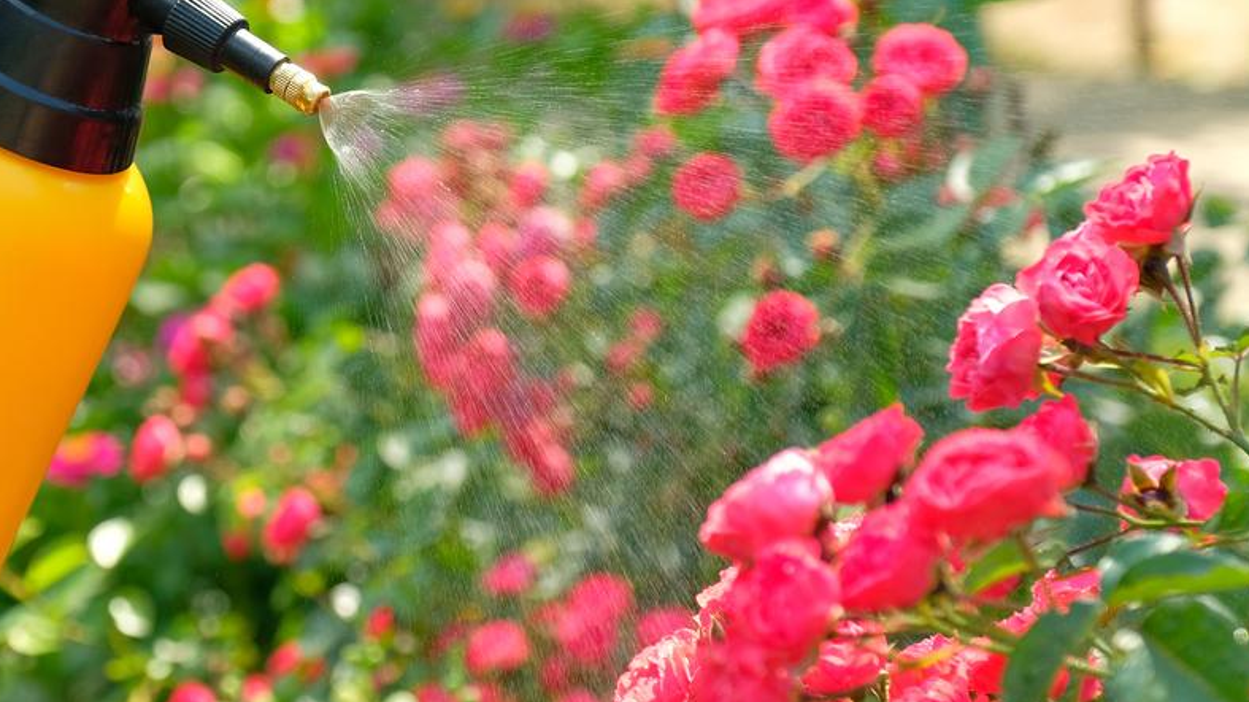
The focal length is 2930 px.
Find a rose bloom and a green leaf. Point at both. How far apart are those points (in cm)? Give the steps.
Rose bloom: pixel (984, 485), depth ≈ 71.8 cm
Green leaf: pixel (1179, 577), depth ≈ 71.8 cm
Difference across the image ≈ 5.3 cm
Depth difference = 71.8 - 71.8 = 0.0 cm
Total distance = √(difference across the image² + depth difference²) = √(5.3² + 0.0²) = 5.3 cm
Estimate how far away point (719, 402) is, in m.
1.204
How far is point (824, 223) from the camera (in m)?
1.165
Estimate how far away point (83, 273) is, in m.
0.902
